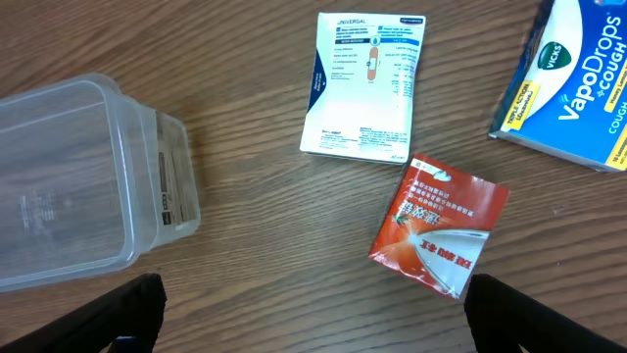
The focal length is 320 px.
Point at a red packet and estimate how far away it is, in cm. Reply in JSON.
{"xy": [447, 204], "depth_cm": 22.9}
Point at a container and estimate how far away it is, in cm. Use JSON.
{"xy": [99, 201], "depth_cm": 32.7}
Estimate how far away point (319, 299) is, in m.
0.277
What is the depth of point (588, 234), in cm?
23.5
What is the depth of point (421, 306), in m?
0.259
